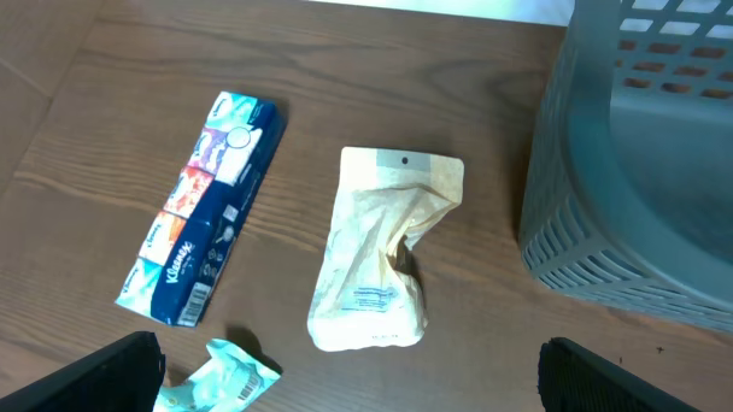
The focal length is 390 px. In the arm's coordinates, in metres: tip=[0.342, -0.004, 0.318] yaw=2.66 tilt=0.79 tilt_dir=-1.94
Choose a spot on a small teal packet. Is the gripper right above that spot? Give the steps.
Small teal packet: pixel (218, 380)
Where the gripper would land: (383, 351)
Gap right in the picture ≈ -0.161 m
Gap up in the picture ≈ -0.030 m
Picture right, in the arm's axes = (cos(yaw), sin(yaw)) = (cos(2.66), sin(2.66)) = (-0.886, 0.463)
Picture up, in the arm's axes = (-sin(yaw), cos(yaw)) = (-0.463, -0.886)
Move = gap right · picture right + gap up · picture up = -0.161 · (-0.886, 0.463) + (-0.030) · (-0.463, -0.886) = (0.157, -0.048) m
New position = tip + move = (0.342, -0.004) + (0.157, -0.048) = (0.499, -0.052) m
Length of the move = √(0.157² + (-0.048)²) = 0.164 m
Lined up (within 0.02 m)? 0.164 ≥ 0.02, so no
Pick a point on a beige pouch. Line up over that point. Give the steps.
Beige pouch: pixel (381, 246)
Where the gripper would land: (383, 351)
Gap right in the picture ≈ 0.000 m
Gap up in the picture ≈ 0.098 m
Picture right, in the arm's axes = (cos(yaw), sin(yaw)) = (cos(2.66), sin(2.66)) = (-0.886, 0.463)
Picture up, in the arm's axes = (-sin(yaw), cos(yaw)) = (-0.463, -0.886)
Move = gap right · picture right + gap up · picture up = 0.000 · (-0.886, 0.463) + 0.098 · (-0.463, -0.886) = (-0.045, -0.087) m
New position = tip + move = (0.342, -0.004) + (-0.045, -0.087) = (0.297, -0.091) m
Length of the move = √((-0.045)² + (-0.087)²) = 0.098 m
Lined up to begin with (within 0.02 m)? 0.098 ≥ 0.02, so no
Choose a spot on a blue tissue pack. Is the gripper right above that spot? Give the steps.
Blue tissue pack: pixel (203, 223)
Where the gripper would land: (383, 351)
Gap right in the picture ≈ -0.186 m
Gap up in the picture ≈ 0.124 m
Picture right, in the arm's axes = (cos(yaw), sin(yaw)) = (cos(2.66), sin(2.66)) = (-0.886, 0.463)
Picture up, in the arm's axes = (-sin(yaw), cos(yaw)) = (-0.463, -0.886)
Move = gap right · picture right + gap up · picture up = -0.186 · (-0.886, 0.463) + 0.124 · (-0.463, -0.886) = (0.107, -0.196) m
New position = tip + move = (0.342, -0.004) + (0.107, -0.196) = (0.449, -0.200) m
Length of the move = √(0.107² + (-0.196)²) = 0.223 m
Lined up (within 0.02 m)? 0.223 ≥ 0.02, so no
